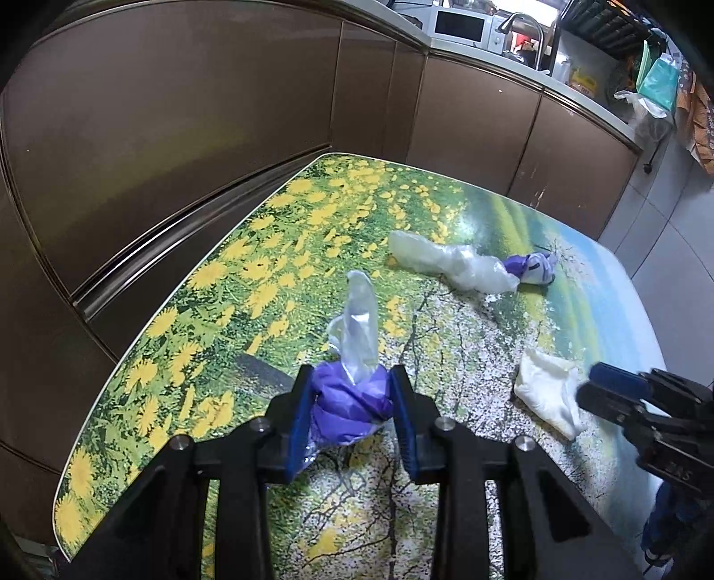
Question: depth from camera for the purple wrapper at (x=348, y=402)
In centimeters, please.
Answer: 10.0

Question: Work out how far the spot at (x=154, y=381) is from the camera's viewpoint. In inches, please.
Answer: 5.4

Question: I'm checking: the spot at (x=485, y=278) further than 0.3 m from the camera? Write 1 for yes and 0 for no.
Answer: 0

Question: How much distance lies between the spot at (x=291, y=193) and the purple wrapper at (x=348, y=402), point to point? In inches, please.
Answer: 10.8

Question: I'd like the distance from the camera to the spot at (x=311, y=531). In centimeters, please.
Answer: 9.8

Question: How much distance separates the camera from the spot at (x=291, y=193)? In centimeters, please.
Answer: 30.4

